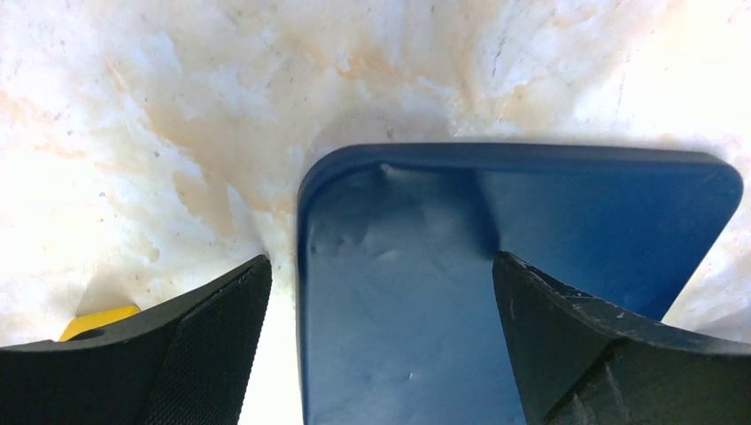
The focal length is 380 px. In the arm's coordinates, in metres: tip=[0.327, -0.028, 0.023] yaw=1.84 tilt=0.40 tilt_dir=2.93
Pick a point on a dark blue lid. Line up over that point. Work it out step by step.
Dark blue lid: pixel (425, 292)
Where the gripper would land: (381, 262)
Error right in the picture: about 0.019 m
Error up in the picture: about -0.019 m
Picture right, in the arm's axes = (cos(yaw), sin(yaw)) = (cos(1.84), sin(1.84)) = (-0.266, 0.964)
Picture up, in the arm's axes = (-sin(yaw), cos(yaw)) = (-0.964, -0.266)
Move = error right * picture right + error up * picture up = 0.019 * (-0.266, 0.964) + (-0.019) * (-0.964, -0.266) = (0.013, 0.023) m
New position = tip + move = (0.327, -0.028) + (0.013, 0.023) = (0.340, -0.005) m
Distance to move = sqrt(0.013^2 + 0.023^2) = 0.026 m
Lined up to begin with (within 0.02 m)? 0.026 >= 0.02, so no
